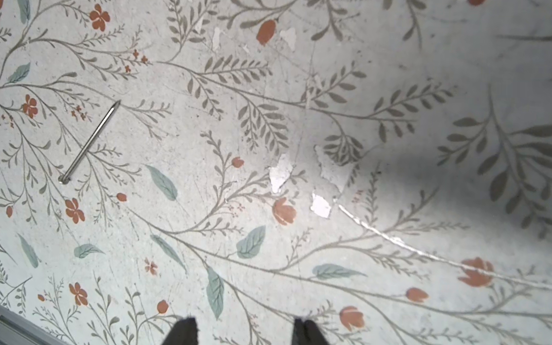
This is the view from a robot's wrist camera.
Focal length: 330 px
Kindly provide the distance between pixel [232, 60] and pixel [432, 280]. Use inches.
Around 5.1 in.

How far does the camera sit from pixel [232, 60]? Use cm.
I'd say 15.5 cm.

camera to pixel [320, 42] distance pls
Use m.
About 0.140 m from the camera.

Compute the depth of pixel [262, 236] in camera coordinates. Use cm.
Approximately 17.3 cm.

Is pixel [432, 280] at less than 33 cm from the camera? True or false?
True.

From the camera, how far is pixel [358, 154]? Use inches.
5.8 in.

